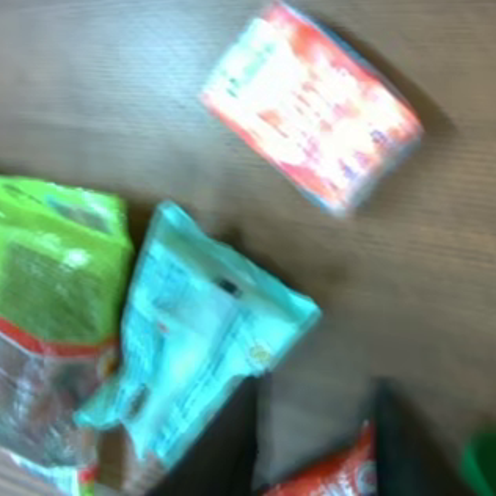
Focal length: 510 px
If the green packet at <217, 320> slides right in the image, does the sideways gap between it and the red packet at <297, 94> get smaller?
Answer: Yes
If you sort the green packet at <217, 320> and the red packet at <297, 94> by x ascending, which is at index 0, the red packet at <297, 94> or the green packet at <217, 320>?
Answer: The green packet
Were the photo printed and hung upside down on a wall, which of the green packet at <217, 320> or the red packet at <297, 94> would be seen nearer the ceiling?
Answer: The green packet
